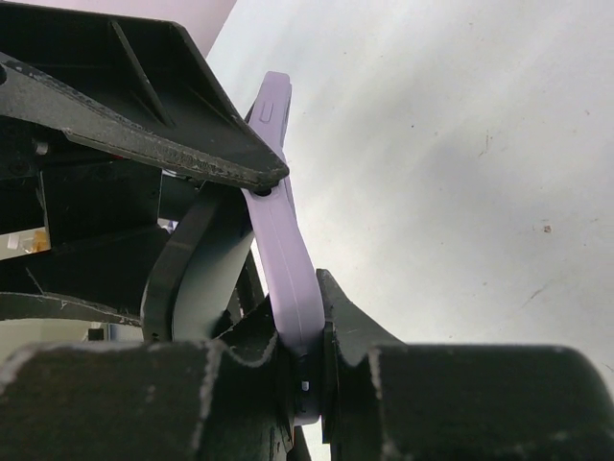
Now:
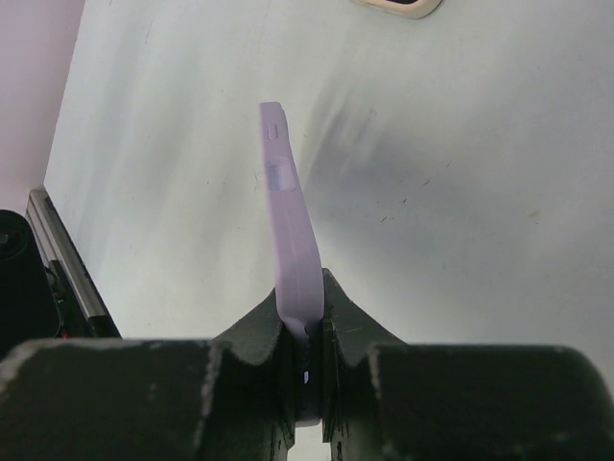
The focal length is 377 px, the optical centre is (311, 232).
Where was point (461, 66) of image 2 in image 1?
out of view
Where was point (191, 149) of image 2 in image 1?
[400, 80]
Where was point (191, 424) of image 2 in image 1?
on the gripper
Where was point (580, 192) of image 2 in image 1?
out of view
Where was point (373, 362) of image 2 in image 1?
on the gripper
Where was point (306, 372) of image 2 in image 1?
moved
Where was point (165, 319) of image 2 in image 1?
[308, 248]
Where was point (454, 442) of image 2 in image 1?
on the gripper
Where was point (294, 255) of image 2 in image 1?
moved
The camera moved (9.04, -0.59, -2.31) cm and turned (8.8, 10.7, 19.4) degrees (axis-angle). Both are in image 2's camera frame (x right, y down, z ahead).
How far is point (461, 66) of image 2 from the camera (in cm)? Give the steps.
Same point in image 1: out of view, so can't triangulate
Estimated depth: about 19.2 cm
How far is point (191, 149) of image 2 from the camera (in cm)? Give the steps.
Same point in image 1: (400, 80)
Lens distortion: small
Corrected for the turn = (400, 80) rotated by (-8.8, -10.7, -19.4) degrees = (284, 137)
Disparity in x = 284 - 191 = 93 px
Pixels from centre = 284 - 311 = -27 px
Depth = (focal length * move right - pixels from centre * move ahead) / disparity = (377 * 9.04 - (-27) * (-2.31)) / 93 = (3408.08 - 62.37) / 93 = 3345.71 / 93 = 36.0 cm
